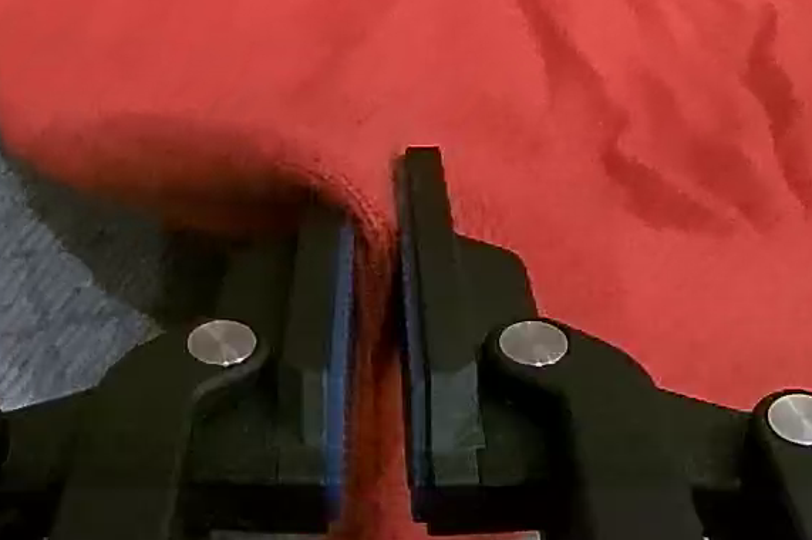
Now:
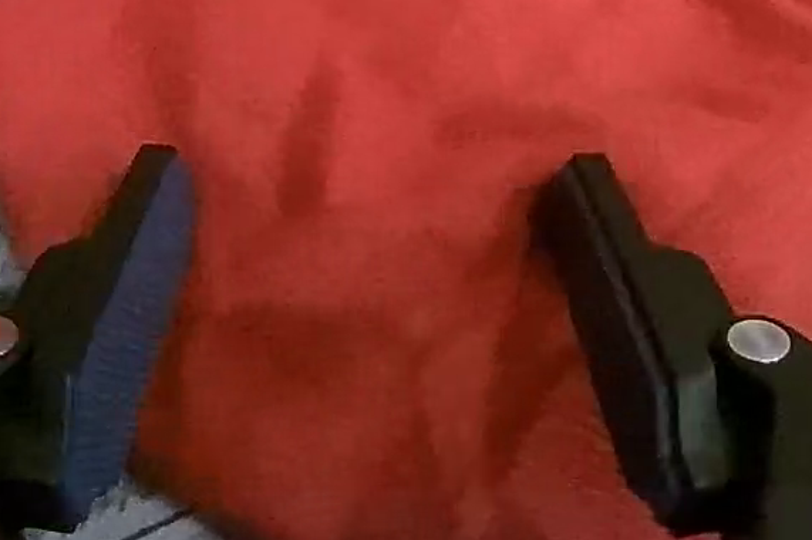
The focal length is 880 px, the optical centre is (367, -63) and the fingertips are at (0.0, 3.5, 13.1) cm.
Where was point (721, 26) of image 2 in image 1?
[621, 199]
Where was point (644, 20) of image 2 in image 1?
[546, 190]
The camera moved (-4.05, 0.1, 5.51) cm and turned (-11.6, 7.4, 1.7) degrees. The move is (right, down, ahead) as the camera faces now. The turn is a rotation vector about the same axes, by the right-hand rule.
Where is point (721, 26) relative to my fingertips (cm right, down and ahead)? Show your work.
Same point in image 1: (621, 199)
Lens distortion: significant, but it mostly cancels in the depth
Corrected for the turn = (621, 199) rotated by (11.6, -7.4, -1.7) degrees = (499, 4)
Disparity in x = 499 - 721 = -222 px
Pixels from centre = 499 - 367 = 132 px
Depth = (focal length × move right - pixels from centre × move ahead) / disparity = (880 × (-4.05) - 132 × 5.51) / (-222) = (-3564 - 727.32) / (-222) = -4291.32 / (-222) = 19.3 cm
Right of the camera ≈ 8.3 cm
Down from the camera ≈ 2.1 cm
From the fingertips = (right, down, depth) - fingertips = (8.3, 2.1, 19.3) - (0.0, 3.5, 13.1) = (8.3, -1.4, 6.2) cm
Between the fingers? no
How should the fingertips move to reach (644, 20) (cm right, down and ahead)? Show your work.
Same point in image 1: (546, 190)
Lens distortion: small
Corrected for the turn = (546, 190) rotated by (11.6, -7.4, -1.7) degrees = (430, -1)
Disparity in x = 430 - 644 = -214 px
Pixels from centre = 430 - 367 = 63 px
Depth = (focal length × move right - pixels from centre × move ahead) / disparity = (880 × (-4.05) - 63 × 5.51) / (-214) = (-3564 - 347.13) / (-214) = -3911.13 / (-214) = 18.3 cm
Right of the camera ≈ 6.0 cm
Down from the camera ≈ 1.8 cm
From the fingertips = (right, down, depth) - fingertips = (6.0, 1.8, 18.3) - (0.0, 3.5, 13.1) = (6.0, -1.7, 5.2) cm
Between the fingers? no
